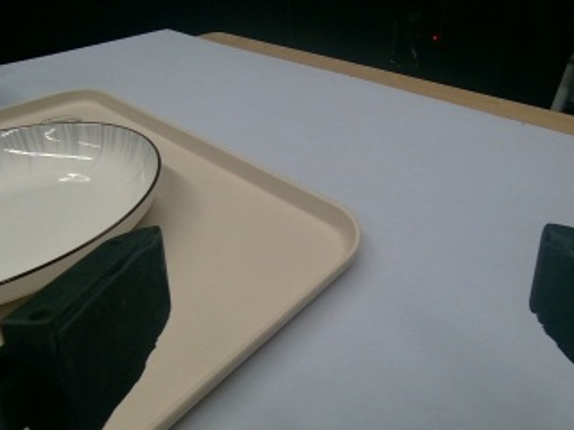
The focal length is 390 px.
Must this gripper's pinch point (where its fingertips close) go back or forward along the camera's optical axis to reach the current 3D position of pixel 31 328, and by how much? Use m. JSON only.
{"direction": "back", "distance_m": 0.055}

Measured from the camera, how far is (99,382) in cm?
6.5

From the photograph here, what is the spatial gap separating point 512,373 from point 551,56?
1573 mm

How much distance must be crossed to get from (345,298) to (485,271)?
0.080 meters

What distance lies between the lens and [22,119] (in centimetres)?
39.4

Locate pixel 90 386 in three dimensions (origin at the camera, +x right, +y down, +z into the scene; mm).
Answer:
(-31, 27, 63)

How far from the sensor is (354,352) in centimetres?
17.4

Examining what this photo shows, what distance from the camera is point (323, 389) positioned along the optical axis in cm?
16.2

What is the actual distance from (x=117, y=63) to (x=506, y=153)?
1.572ft

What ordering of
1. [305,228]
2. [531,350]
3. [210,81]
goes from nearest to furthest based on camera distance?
[531,350]
[305,228]
[210,81]

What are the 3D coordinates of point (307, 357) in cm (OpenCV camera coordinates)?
(1.0, 6.4, 17.5)

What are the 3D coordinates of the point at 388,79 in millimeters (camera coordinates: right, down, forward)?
(133, -177, 501)

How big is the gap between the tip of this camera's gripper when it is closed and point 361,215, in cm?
14.4

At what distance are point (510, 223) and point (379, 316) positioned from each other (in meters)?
0.115

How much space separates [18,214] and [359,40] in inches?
62.80

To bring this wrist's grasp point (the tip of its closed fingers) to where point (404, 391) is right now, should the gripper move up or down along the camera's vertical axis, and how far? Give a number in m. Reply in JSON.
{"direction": "down", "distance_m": 0.067}

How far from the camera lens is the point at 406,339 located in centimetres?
17.7

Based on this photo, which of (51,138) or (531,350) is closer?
(531,350)

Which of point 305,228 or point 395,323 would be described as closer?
point 395,323

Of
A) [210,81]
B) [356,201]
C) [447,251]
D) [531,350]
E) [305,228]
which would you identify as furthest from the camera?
[210,81]

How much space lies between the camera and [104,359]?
0.067m

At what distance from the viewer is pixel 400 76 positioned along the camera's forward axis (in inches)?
20.12

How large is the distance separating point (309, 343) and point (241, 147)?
0.195m

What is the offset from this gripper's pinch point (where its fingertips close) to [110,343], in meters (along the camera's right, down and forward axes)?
(-0.047, 0.015, -0.044)

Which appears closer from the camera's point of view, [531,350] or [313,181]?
[531,350]

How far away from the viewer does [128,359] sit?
2.85 inches

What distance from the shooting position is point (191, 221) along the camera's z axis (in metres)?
0.254
